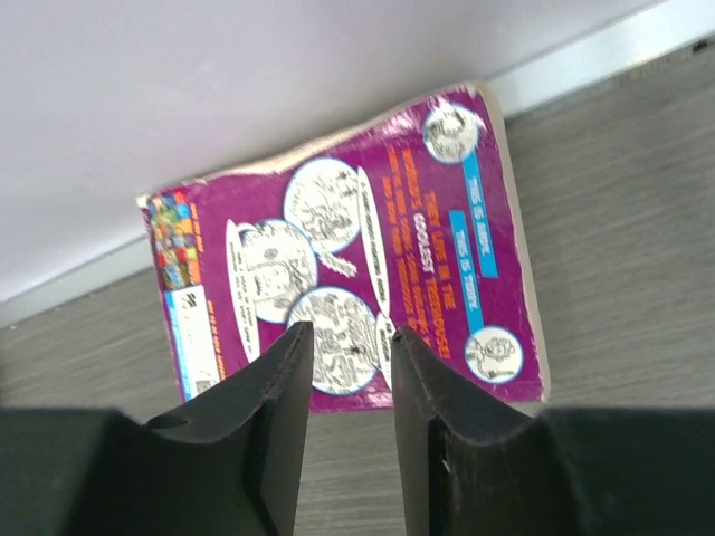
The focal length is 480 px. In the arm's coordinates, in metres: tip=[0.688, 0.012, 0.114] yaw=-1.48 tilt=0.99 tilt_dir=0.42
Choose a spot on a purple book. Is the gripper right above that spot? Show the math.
Purple book: pixel (353, 235)
Spot straight below the gripper: (437, 318)
Error right in the picture ≈ -0.029 m
Error up in the picture ≈ 0.038 m
Picture right, in the arm's axes = (cos(yaw), sin(yaw)) = (cos(-1.48), sin(-1.48)) = (0.091, -0.996)
Picture up, in the arm's axes = (-sin(yaw), cos(yaw)) = (0.996, 0.091)
Move = error right × picture right + error up × picture up = -0.029 × (0.091, -0.996) + 0.038 × (0.996, 0.091) = (0.035, 0.032) m
Goal = tip + move = (0.688, 0.012) + (0.035, 0.032) = (0.723, 0.044) m
Length of the move = √(0.035² + 0.032²) = 0.047 m
Lined up (within 0.02 m)? 0.047 ≥ 0.02, so no
